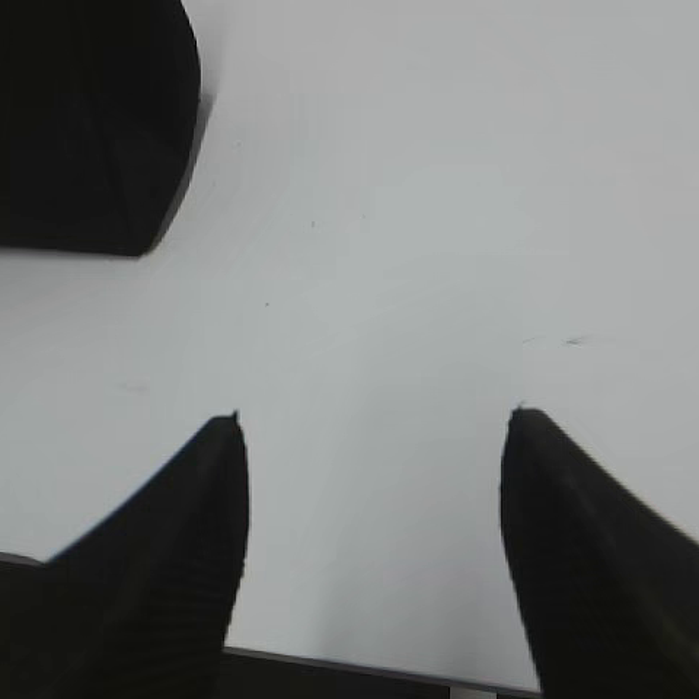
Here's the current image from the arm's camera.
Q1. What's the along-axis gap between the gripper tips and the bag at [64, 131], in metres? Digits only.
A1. 0.26

